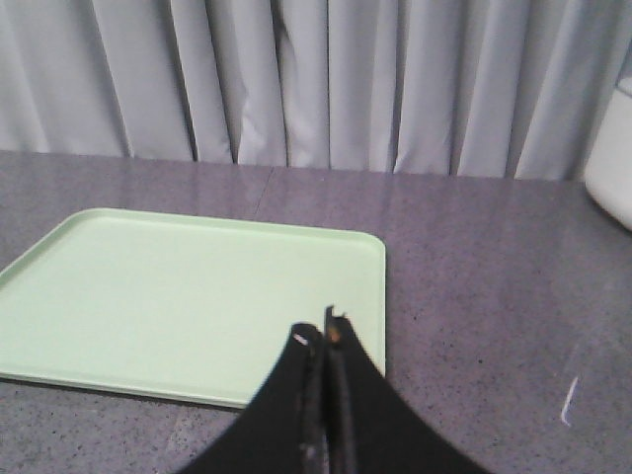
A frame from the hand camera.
Between the surface at (490, 296) and the surface at (445, 380), the one that comes first in depth is the surface at (445, 380).
A string stretched from the surface at (568, 432) to the surface at (445, 380) would measure 91 millimetres.
Of the pair the surface at (568, 432) and the surface at (68, 191), the one farther out is the surface at (68, 191).
